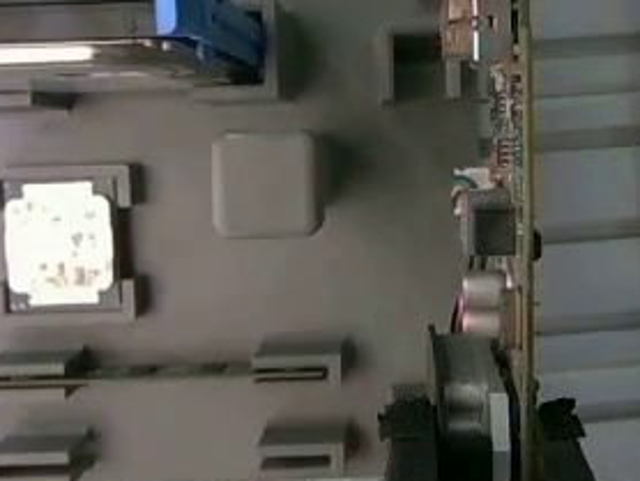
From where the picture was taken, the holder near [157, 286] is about 39.9 centimeters away.
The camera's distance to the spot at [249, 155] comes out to 24.7 centimeters.
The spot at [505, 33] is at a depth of 14.2 centimeters.
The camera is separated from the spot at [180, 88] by 36.4 centimeters.
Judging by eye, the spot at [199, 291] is 39.8 centimeters from the camera.
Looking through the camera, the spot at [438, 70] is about 35.6 centimeters away.
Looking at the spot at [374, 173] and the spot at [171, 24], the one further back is the spot at [374, 173].
